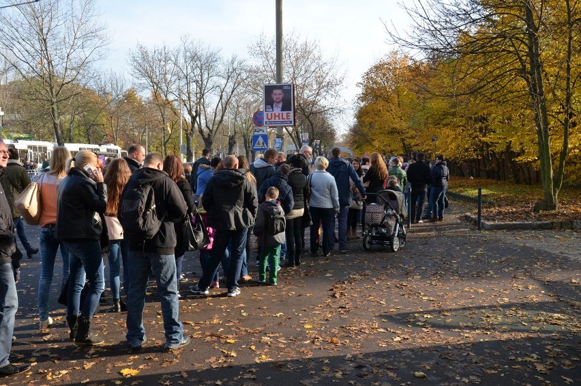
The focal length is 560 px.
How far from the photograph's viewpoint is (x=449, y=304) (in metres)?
7.25

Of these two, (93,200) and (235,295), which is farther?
(235,295)

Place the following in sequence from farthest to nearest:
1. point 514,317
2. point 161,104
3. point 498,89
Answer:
point 161,104 → point 498,89 → point 514,317

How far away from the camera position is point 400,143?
4731cm

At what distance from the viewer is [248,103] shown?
5900 centimetres

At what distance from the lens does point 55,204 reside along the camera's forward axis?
6305mm

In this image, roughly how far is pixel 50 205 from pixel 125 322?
160 cm

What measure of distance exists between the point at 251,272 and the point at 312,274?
3.64 ft

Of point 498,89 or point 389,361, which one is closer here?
point 389,361

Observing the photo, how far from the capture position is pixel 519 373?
4887mm

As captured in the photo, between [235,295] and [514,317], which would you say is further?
[235,295]

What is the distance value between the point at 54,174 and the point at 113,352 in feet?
7.20

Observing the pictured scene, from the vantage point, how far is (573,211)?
52.9 feet

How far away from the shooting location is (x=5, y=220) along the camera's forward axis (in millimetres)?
4754

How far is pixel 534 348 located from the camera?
18.2ft

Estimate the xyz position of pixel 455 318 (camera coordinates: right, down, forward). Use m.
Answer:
(1.95, 1.48, 6.60)

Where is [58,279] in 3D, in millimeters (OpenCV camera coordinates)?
(-3725, 1393, 8961)

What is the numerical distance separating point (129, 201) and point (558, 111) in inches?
659

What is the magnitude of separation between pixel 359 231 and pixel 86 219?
10345mm

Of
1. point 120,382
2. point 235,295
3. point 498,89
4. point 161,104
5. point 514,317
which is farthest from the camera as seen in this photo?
point 161,104

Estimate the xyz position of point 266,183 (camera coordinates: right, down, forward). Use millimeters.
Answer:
(-397, -161, 9391)

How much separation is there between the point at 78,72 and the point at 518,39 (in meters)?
24.7

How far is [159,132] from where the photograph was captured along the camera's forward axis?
2699 inches
